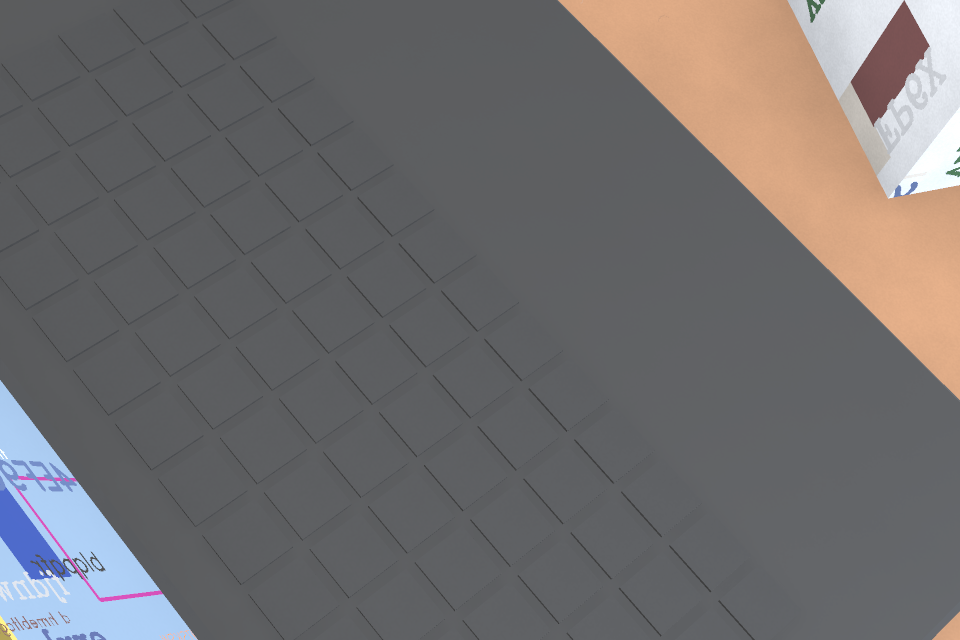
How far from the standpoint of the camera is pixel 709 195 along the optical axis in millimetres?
425

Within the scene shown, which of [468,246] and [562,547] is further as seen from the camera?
[468,246]

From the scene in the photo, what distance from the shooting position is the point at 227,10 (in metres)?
0.426

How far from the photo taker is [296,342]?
0.375m

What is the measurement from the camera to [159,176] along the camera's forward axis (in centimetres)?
39.3

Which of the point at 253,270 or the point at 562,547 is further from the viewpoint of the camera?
the point at 253,270

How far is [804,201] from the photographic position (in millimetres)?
446

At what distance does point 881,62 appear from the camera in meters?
0.441

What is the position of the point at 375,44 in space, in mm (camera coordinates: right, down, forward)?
(-33, -86, 430)

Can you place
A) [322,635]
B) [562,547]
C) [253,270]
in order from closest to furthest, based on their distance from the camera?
[322,635] → [562,547] → [253,270]

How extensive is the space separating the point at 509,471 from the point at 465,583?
0.034 metres

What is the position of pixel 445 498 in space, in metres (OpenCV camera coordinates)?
(-0.009, 0.047, 0.362)

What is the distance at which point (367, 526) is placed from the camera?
354mm

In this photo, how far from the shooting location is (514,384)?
1.254 ft

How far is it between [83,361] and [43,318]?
1.6 centimetres

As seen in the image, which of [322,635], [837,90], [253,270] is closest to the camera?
[322,635]

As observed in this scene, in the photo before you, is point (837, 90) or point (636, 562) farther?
point (837, 90)

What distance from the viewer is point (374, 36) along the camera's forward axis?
0.432 m

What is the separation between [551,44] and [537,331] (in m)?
0.106

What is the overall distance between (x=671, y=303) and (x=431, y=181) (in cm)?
7.9

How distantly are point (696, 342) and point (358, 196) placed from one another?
0.350ft

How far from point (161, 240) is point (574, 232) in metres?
0.119

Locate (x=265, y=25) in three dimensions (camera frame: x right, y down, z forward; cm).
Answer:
(-6.6, -9.1, 42.5)
